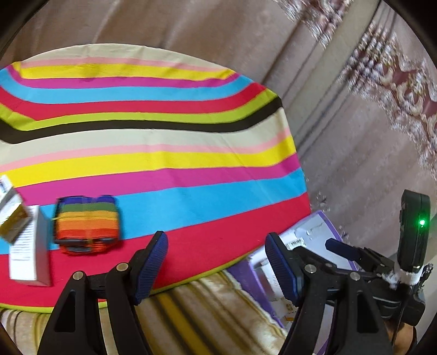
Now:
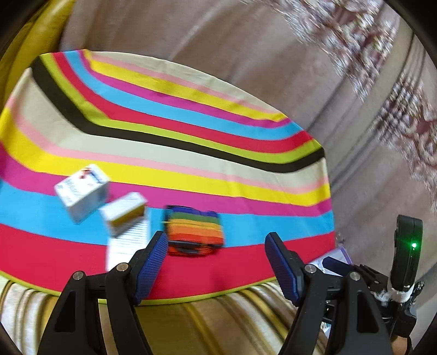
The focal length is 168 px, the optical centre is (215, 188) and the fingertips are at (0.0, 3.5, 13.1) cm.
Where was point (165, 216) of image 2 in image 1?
[55, 212]
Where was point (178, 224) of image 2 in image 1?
[63, 219]
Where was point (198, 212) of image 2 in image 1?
[87, 199]
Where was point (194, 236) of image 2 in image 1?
[77, 231]
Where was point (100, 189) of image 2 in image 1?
[8, 198]
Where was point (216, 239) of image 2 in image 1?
[105, 231]
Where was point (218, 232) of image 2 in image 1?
[110, 222]
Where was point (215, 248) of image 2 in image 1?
[115, 242]
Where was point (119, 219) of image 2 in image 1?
[2, 225]
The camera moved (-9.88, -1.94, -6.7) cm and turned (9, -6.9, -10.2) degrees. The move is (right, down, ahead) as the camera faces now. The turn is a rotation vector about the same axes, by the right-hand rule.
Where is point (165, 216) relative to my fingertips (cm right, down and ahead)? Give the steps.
Match in image 1: (55, 212)
Lens distortion: too large to triangulate
Depth by eye ≈ 20.1 cm
Right of the camera ≈ -6.2 cm
Down from the camera ≈ 3.6 cm
From the fingertips = (right, down, depth) − fingertips = (-6.2, 3.6, 20.1) − (0.0, 3.5, 13.1) = (-6.2, 0.1, 7.0) cm
Between the fingers? no
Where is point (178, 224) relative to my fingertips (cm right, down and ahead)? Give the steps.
Match in image 1: (63, 219)
Lens distortion: too large to triangulate
Depth by eye ≈ 19.7 cm
Right of the camera ≈ -4.5 cm
Down from the camera ≈ 4.4 cm
From the fingertips = (right, down, depth) − fingertips = (-4.5, 4.4, 19.7) − (0.0, 3.5, 13.1) = (-4.5, 0.9, 6.6) cm
Between the fingers? no
